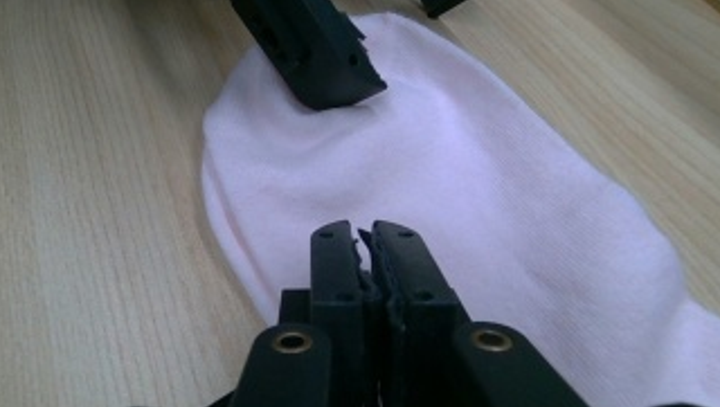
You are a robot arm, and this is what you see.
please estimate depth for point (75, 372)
roughly 9.9 cm
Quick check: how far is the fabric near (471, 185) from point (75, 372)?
roughly 9.8 cm
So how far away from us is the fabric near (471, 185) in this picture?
roughly 11.8 cm
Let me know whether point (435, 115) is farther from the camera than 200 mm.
no
